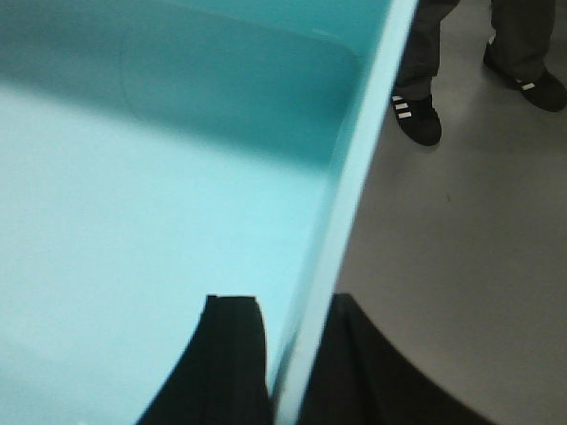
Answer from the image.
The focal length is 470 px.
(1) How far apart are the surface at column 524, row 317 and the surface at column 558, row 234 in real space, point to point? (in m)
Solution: 0.263 metres
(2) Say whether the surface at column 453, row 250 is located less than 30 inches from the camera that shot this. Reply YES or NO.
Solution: NO
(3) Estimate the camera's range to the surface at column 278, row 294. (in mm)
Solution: 231 millimetres
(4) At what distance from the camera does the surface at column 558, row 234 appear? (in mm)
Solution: 1306 millimetres
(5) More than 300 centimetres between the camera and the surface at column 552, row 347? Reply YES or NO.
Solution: NO
